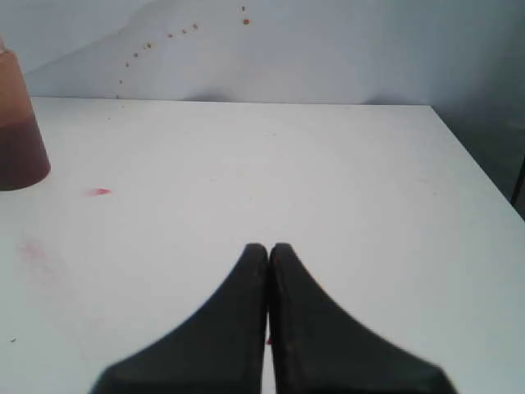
- In order to align with the bottle @ (19, 131), should the arm translate left or right?
= left
- how far do I still have to push forward to be even with the bottle @ (19, 131)
Give it in centimetres. Just the number.
= 31.7
